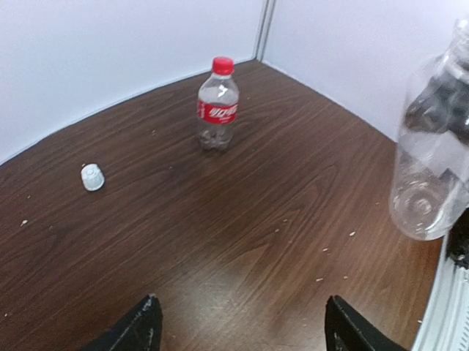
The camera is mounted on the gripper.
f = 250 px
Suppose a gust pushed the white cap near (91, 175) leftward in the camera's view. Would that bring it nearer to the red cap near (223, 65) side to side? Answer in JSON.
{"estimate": "no"}
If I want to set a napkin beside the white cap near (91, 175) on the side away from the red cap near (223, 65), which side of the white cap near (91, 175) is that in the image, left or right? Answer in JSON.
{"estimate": "left"}
